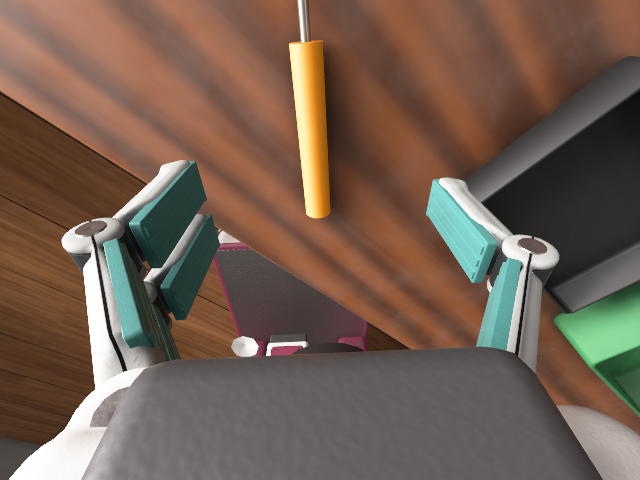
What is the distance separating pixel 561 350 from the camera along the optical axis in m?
0.39

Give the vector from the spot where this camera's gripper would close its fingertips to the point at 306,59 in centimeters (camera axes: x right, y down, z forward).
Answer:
(-0.8, -9.0, 3.9)

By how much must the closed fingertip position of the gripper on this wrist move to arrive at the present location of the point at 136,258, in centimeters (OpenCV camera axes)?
(-5.6, 1.9, -4.1)

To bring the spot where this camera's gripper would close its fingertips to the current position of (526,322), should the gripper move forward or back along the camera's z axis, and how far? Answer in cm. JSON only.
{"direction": "back", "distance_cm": 6.0}

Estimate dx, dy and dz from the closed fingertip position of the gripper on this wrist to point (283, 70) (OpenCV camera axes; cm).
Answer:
(-2.3, -9.5, 5.9)

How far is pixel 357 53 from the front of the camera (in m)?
0.19

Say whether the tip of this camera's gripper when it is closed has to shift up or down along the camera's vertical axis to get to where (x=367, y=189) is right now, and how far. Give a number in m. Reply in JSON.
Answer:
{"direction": "up", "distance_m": 0.028}

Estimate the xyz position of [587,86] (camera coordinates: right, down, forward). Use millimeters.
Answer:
(176, -101, 197)

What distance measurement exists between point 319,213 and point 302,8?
4.98 inches

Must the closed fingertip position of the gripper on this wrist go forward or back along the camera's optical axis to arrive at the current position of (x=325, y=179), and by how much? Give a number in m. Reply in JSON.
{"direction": "forward", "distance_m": 0.086}

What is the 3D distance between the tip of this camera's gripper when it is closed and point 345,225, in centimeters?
13.4

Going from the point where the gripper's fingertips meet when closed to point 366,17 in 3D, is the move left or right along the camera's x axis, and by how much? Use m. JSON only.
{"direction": "right", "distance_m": 0.027}

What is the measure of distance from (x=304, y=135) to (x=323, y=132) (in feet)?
0.04

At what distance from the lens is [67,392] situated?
6.294 ft

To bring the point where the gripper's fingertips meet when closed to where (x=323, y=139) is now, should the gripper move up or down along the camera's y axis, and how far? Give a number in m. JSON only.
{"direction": "up", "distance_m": 0.054}

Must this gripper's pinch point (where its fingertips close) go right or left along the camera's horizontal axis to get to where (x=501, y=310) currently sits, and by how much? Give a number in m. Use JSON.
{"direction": "right", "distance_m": 0.044}

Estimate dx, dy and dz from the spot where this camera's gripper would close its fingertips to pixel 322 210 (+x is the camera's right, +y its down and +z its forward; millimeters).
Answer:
(2, -10, 100)

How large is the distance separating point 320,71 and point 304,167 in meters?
0.06

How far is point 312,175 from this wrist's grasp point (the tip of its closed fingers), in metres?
0.09

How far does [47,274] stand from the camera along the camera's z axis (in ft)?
4.33
